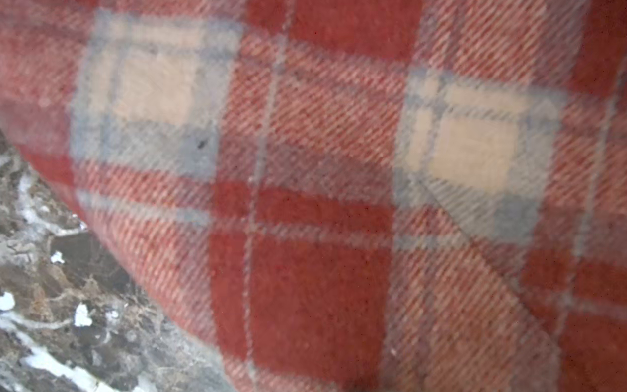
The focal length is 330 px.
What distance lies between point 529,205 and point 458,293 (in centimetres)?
2.8

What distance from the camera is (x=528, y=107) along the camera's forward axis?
8.0 cm

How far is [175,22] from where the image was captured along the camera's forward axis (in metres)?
0.098

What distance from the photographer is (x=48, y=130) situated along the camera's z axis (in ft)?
0.348

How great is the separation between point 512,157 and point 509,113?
0.010 meters

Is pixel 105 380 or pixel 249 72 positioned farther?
pixel 105 380

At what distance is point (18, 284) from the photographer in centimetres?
16.1

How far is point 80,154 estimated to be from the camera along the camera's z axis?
103 millimetres

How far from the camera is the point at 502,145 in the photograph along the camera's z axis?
0.081 meters

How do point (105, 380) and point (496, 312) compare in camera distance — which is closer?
point (496, 312)

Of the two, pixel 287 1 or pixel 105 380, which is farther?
pixel 105 380

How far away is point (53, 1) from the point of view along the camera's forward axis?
0.105 metres

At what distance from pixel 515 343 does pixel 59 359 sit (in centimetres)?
18.6

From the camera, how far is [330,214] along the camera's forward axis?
9.1 centimetres

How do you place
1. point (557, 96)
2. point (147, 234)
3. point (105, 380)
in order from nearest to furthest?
1. point (557, 96)
2. point (147, 234)
3. point (105, 380)

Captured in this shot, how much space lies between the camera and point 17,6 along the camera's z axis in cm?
10.7

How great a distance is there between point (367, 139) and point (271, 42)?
0.035 m

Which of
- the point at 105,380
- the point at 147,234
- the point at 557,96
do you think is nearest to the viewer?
the point at 557,96

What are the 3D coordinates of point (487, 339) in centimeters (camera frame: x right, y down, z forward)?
(4.6, 3.5, 8.0)

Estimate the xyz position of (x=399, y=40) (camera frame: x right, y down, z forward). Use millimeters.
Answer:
(23, -37, 88)

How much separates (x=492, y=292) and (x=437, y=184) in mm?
30

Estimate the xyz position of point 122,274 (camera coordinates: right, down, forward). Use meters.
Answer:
(-0.078, 0.031, 0.148)

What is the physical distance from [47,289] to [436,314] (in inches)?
6.49
